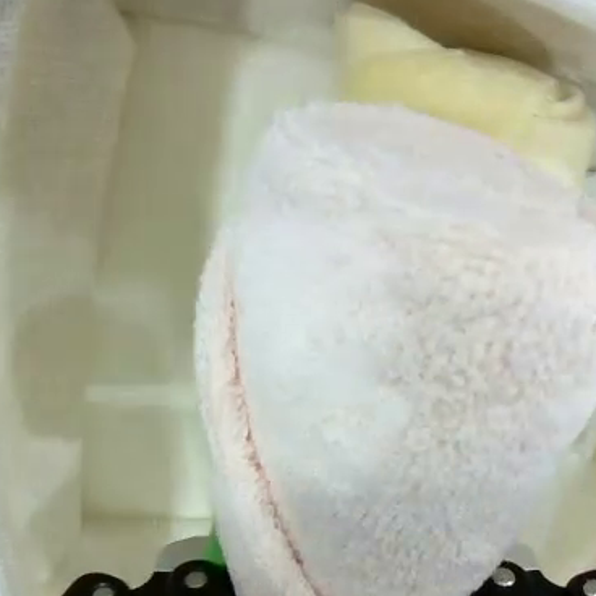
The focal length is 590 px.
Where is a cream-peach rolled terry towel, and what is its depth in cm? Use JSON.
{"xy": [415, 368], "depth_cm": 8.3}
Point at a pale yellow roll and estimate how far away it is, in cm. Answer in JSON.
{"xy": [467, 91], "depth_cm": 14.0}
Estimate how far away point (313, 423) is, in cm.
9.1
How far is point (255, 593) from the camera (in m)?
0.104
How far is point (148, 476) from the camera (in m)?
0.264
